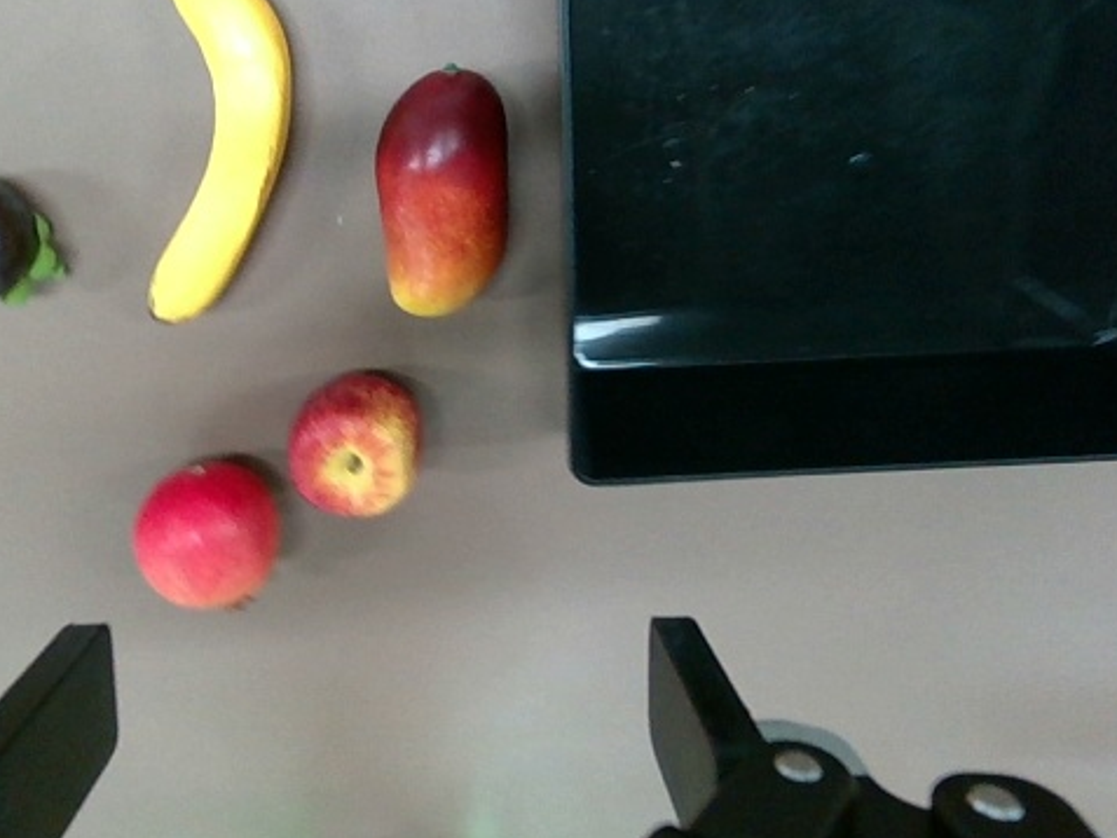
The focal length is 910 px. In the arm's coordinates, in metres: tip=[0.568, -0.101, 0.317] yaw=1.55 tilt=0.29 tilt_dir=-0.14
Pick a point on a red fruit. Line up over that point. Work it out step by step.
Red fruit: at (207, 530)
Where the gripper would land: (441, 215)
Gap right in the picture ≈ -0.126 m
Gap up in the picture ≈ -0.169 m
Picture right, in the arm's axes = (cos(yaw), sin(yaw)) = (cos(1.55), sin(1.55)) = (0.021, 1.000)
Picture up, in the arm's axes = (-sin(yaw), cos(yaw)) = (-1.000, 0.021)
Move = gap right × picture right + gap up × picture up = -0.126 × (0.021, 1.000) + (-0.169) × (-1.000, 0.021) = (0.166, -0.130) m
New position = tip + move = (0.568, -0.101) + (0.166, -0.130) = (0.734, -0.231) m
Distance to move = √(0.166² + (-0.130)²) = 0.211 m
Already lined up (within 0.02 m)? 0.211 ≥ 0.02, so no
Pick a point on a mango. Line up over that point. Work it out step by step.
Mango: at (443, 190)
Where the gripper would land: (441, 215)
Gap right in the picture ≈ 0.001 m
Gap up in the picture ≈ 0.012 m
Picture right, in the arm's axes = (cos(yaw), sin(yaw)) = (cos(1.55), sin(1.55)) = (0.021, 1.000)
Picture up, in the arm's axes = (-sin(yaw), cos(yaw)) = (-1.000, 0.021)
Move = gap right × picture right + gap up × picture up = 0.001 × (0.021, 1.000) + 0.012 × (-1.000, 0.021) = (-0.012, 0.001) m
New position = tip + move = (0.568, -0.101) + (-0.012, 0.001) = (0.556, -0.100) m
Distance to move = √((-0.012)² + 0.001²) = 0.012 m
Already lined up (within 0.02 m)? 0.012 < 0.02, so yes
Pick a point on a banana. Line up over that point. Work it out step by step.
Banana: at (221, 125)
Where the gripper would land: (441, 215)
Gap right in the picture ≈ -0.104 m
Gap up in the picture ≈ 0.038 m
Picture right, in the arm's axes = (cos(yaw), sin(yaw)) = (cos(1.55), sin(1.55)) = (0.021, 1.000)
Picture up, in the arm's axes = (-sin(yaw), cos(yaw)) = (-1.000, 0.021)
Move = gap right × picture right + gap up × picture up = -0.104 × (0.021, 1.000) + 0.038 × (-1.000, 0.021) = (-0.040, -0.103) m
New position = tip + move = (0.568, -0.101) + (-0.040, -0.103) = (0.528, -0.204) m
Distance to move = √((-0.040)² + (-0.103)²) = 0.110 m
Already lined up (within 0.02 m)? 0.110 ≥ 0.02, so no
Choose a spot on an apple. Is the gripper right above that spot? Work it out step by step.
Apple: at (354, 441)
Where the gripper would land: (441, 215)
Gap right in the picture ≈ -0.046 m
Gap up in the picture ≈ -0.116 m
Picture right, in the arm's axes = (cos(yaw), sin(yaw)) = (cos(1.55), sin(1.55)) = (0.021, 1.000)
Picture up, in the arm's axes = (-sin(yaw), cos(yaw)) = (-1.000, 0.021)
Move = gap right × picture right + gap up × picture up = -0.046 × (0.021, 1.000) + (-0.116) × (-1.000, 0.021) = (0.115, -0.048) m
New position = tip + move = (0.568, -0.101) + (0.115, -0.048) = (0.683, -0.149) m
Distance to move = √(0.115² + (-0.048)²) = 0.125 m
Lined up (within 0.02 m)? 0.125 ≥ 0.02, so no
